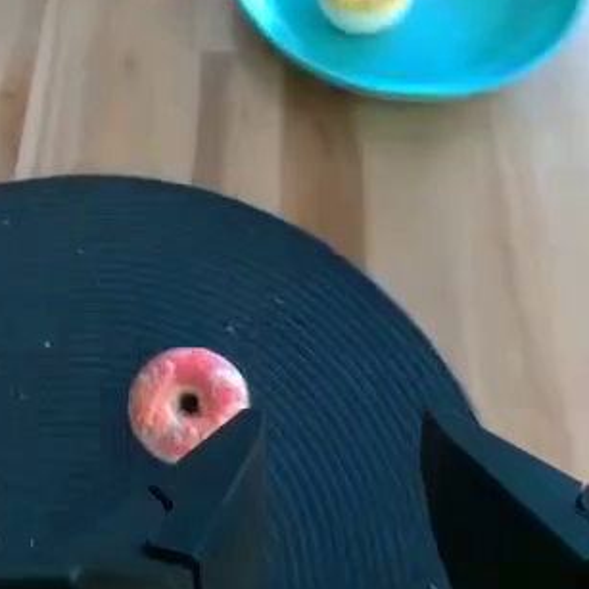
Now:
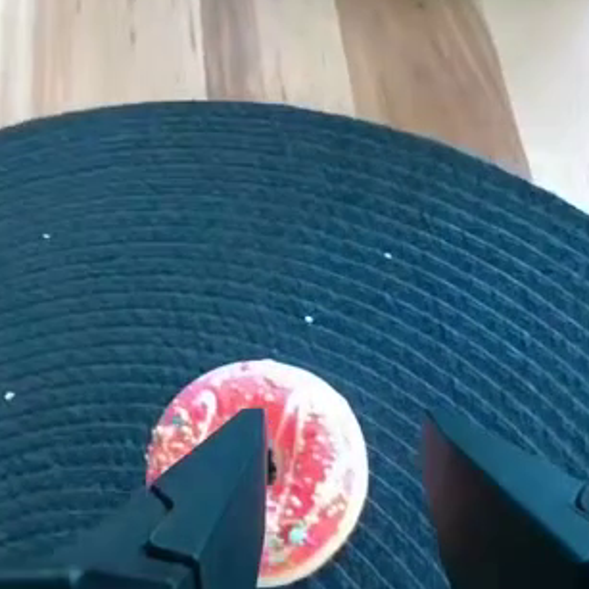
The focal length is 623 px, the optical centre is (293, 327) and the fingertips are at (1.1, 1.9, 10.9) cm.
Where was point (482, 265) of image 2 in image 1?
[328, 313]
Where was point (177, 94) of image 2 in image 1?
[171, 175]
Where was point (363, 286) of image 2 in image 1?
[261, 314]
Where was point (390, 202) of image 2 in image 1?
[285, 269]
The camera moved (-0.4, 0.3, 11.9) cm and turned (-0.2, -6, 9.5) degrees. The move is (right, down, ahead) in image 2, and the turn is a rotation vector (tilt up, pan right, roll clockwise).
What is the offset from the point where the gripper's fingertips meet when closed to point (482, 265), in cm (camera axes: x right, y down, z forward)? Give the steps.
Same point in image 1: (328, 313)
Lens distortion: small
Corrected for the turn = (328, 313) rotated by (0.2, 6, -9.5) degrees = (391, 300)
Disparity in x = 391 - 482 = -91 px
Pixels from centre = 391 - 293 = 98 px
Depth = (focal length * move right - pixels from centre * move ahead) / disparity = (623 * (-0.4) - 98 * 11.9) / (-91) = (-249.2 - 1166.2) / (-91) = -1415.4 / (-91) = 15.6 cm
Right of the camera = (x - centre x) * depth / focal length = (482 - 293) * 15.6 / 623 = 4.7 cm
Down from the camera = (y - centre y) * depth / focal length = (265 - 327) * 15.6 / 623 = -1.6 cm
From the fingertips = (right, down, depth) - fingertips = (4.7, -1.6, 15.6) - (1.1, 1.9, 10.9) = (3.6, -3.5, 4.7) cm
Is that point where the fingertips would close? no
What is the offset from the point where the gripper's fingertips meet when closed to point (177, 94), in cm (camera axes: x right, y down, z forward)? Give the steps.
Same point in image 1: (171, 175)
Lens distortion: small
Corrected for the turn = (171, 175) rotated by (0.2, 6, -9.5) degrees = (214, 192)
Disparity in y = 192 - 94 = 98 px
Pixels from centre = 192 - 327 = -135 px
Depth = (focal length * move down - pixels from centre * move ahead) / disparity = (623 * 0.3 - (-135) * 11.9) / 98 = (186.9 - (-1606.5)) / 98 = 1793.4 / 98 = 18.3 cm
Right of the camera = (x - centre x) * depth / focal length = (177 - 293) * 18.3 / 623 = -3.4 cm
Down from the camera = (y - centre y) * depth / focal length = (94 - 327) * 18.3 / 623 = -6.8 cm
From the fingertips = (right, down, depth) - fingertips = (-3.4, -6.8, 18.3) - (1.1, 1.9, 10.9) = (-4.5, -8.7, 7.4) cm
Is that point where the fingertips would close? no
